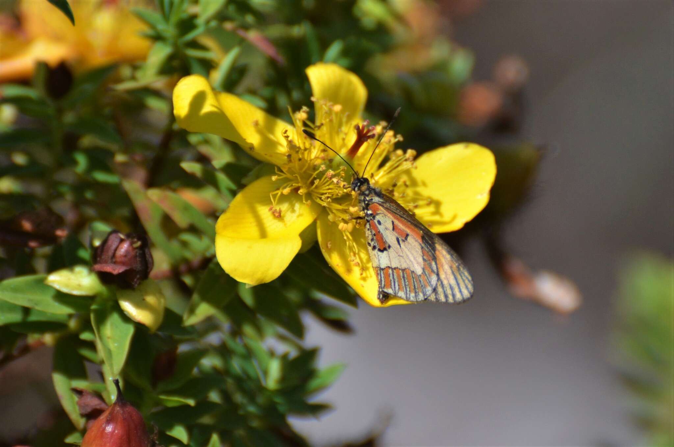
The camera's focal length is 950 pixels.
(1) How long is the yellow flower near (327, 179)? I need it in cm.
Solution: 5.8
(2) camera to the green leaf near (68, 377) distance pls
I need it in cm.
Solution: 15.5
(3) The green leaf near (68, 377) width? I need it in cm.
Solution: 0.6
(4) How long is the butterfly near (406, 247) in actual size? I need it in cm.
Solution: 4.0
